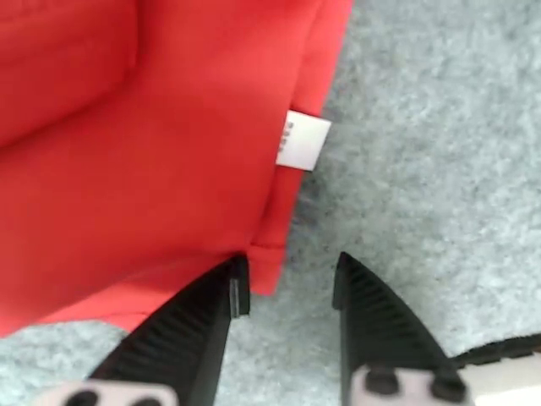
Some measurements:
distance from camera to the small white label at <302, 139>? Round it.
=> About 11 centimetres.
